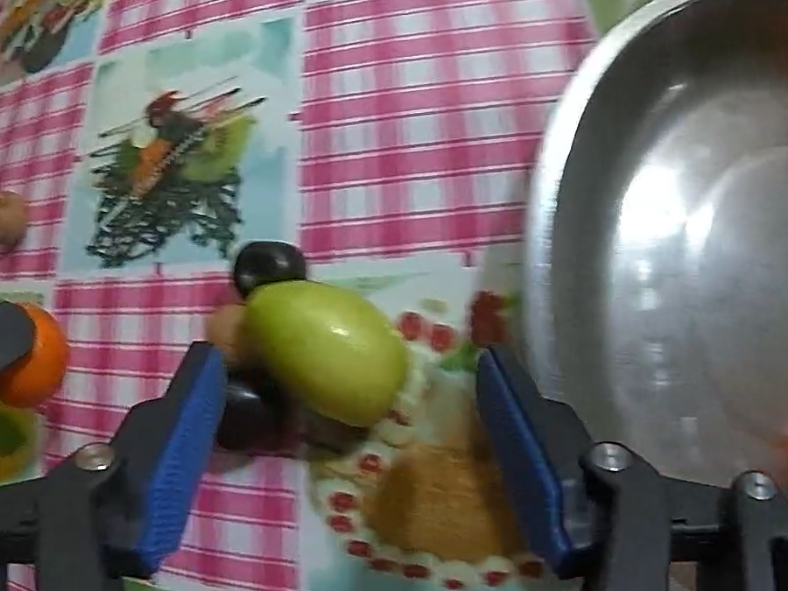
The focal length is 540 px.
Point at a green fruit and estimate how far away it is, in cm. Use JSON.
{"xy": [321, 339], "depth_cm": 14.6}
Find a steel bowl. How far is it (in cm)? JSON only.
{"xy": [721, 268], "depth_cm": 15.4}
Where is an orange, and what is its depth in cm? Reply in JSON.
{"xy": [34, 378], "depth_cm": 14.6}
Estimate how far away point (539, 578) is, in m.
0.14
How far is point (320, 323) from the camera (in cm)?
14.8
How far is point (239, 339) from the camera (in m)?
0.17
